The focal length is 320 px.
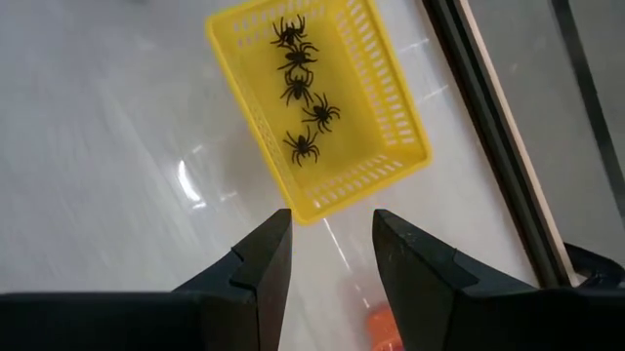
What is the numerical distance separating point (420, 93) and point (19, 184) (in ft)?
1.106

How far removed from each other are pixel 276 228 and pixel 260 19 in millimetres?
184

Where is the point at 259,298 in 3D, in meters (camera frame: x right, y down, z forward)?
(-0.009, 0.023, 0.058)

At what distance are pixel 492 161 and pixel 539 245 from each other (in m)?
0.096

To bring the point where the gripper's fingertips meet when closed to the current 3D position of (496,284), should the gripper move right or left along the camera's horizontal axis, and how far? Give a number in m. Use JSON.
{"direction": "right", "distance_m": 0.026}

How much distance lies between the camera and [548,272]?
314mm

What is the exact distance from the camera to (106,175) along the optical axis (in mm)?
250

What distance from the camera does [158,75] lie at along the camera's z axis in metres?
0.251

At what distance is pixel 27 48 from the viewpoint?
234 mm

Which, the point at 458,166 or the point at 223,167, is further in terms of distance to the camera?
the point at 458,166

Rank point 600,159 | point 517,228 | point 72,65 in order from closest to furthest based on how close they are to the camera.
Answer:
point 72,65 < point 517,228 < point 600,159

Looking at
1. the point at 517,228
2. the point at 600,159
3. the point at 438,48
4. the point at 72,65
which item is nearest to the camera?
the point at 72,65

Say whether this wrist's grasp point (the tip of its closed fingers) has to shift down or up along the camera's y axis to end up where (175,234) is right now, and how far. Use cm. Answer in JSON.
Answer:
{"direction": "down", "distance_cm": 3.2}

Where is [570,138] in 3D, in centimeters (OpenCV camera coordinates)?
(105.4, -14.3, 127.3)

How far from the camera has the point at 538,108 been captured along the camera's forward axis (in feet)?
4.045

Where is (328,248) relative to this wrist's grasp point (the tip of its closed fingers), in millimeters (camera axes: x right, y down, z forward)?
(6, 48, 178)

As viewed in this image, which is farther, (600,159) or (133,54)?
(600,159)

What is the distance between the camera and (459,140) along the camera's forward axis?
0.300 m

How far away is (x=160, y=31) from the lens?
0.814ft

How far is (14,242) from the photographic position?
243 mm

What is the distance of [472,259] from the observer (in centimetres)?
7.2

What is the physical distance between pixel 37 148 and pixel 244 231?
17.0cm

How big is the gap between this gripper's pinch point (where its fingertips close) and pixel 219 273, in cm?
5.4

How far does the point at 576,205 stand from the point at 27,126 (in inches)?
67.11

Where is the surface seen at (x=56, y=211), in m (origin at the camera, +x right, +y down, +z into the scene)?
(-0.199, 0.029, 0.246)

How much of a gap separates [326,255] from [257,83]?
16.2cm

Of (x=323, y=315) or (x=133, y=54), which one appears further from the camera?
(x=323, y=315)
